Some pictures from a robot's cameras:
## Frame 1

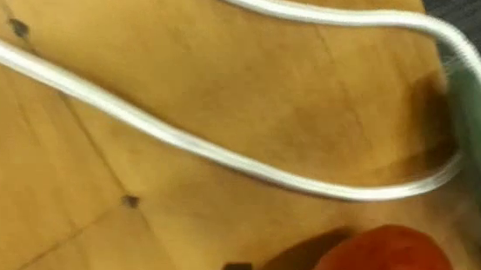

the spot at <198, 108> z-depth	10 inches
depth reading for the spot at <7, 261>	9 inches
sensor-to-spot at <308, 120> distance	10 inches
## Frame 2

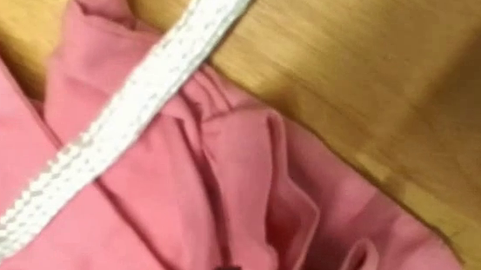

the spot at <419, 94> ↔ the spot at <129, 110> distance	4 inches
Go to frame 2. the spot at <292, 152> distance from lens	8 inches
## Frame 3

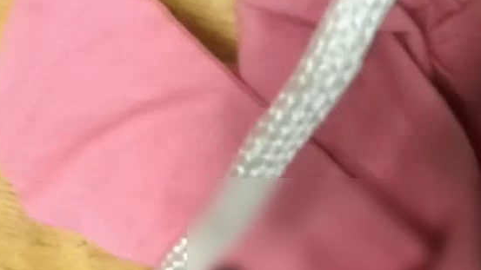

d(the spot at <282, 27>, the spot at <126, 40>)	2 inches
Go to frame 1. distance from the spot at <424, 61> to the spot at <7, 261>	7 inches
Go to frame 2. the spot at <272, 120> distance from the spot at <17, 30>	4 inches
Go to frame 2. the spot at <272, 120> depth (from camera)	8 inches
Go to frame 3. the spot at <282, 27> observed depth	7 inches
